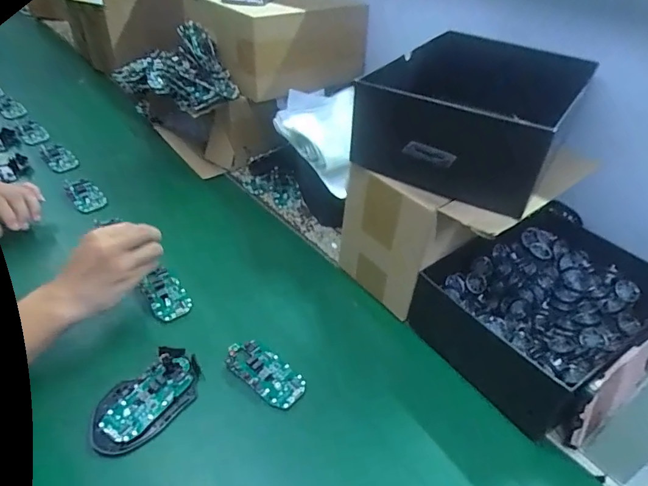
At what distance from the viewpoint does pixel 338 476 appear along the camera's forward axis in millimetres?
477

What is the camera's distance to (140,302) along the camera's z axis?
0.54 meters

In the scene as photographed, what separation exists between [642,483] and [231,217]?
1.849 ft

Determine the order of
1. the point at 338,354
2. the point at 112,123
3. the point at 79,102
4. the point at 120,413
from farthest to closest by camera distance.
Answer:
the point at 79,102
the point at 112,123
the point at 338,354
the point at 120,413

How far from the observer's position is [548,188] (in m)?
0.71

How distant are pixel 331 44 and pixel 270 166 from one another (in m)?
0.22

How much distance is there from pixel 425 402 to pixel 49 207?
59.6cm

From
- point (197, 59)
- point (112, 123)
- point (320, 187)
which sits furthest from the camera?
point (112, 123)

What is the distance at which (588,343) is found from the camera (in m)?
0.47

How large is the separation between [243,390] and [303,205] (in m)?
0.32

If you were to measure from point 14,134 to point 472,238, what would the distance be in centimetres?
81.7

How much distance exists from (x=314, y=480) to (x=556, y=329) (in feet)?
1.02

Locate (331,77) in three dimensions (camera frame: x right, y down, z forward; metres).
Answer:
(0.013, -0.300, 0.800)

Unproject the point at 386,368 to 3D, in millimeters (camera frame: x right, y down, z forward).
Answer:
(72, 144, 508)

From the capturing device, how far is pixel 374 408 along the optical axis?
0.48 meters

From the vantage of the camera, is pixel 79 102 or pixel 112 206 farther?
pixel 79 102

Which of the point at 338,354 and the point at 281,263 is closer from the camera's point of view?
the point at 338,354

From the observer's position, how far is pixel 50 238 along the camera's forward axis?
0.63 metres

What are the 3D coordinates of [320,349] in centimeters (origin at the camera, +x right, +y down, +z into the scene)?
(-0.5, 12.8, 52.8)

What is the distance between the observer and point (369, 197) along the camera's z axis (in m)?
0.48

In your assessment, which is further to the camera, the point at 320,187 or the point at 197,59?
the point at 320,187

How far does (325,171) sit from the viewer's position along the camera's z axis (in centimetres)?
58.3

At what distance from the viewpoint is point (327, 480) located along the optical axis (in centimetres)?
47.8
